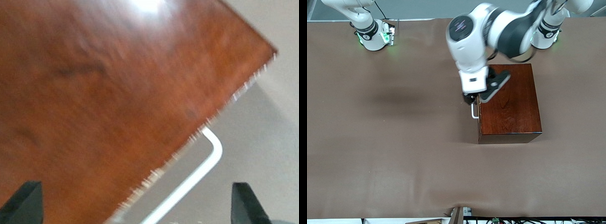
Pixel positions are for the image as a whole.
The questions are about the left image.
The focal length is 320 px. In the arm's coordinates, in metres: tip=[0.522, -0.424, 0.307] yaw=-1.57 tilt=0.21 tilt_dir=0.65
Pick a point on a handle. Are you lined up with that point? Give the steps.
Handle: pixel (173, 196)
Going straight down, the gripper lands at: (162, 160)
Error right in the image ≈ -0.010 m (as if seen from straight overhead; perspective puts the point's pixel right of the landing spot)
Error up in the image ≈ -0.090 m
Image right, in the arm's axes = (cos(yaw), sin(yaw)) = (cos(-1.57), sin(-1.57)) = (0.001, -1.000)
Image up, in the arm's axes = (-sin(yaw), cos(yaw)) = (1.000, 0.001)
Move = error right × image right + error up × image up = -0.010 × (0.001, -1.000) + (-0.090) × (1.000, 0.001) = (-0.090, 0.010) m
Goal = tip + move = (0.522, -0.424) + (-0.090, 0.010) = (0.432, -0.414) m
Length of the move = √((-0.090)² + 0.010²) = 0.091 m
Lined up (within 0.02 m)? 0.091 ≥ 0.02, so no
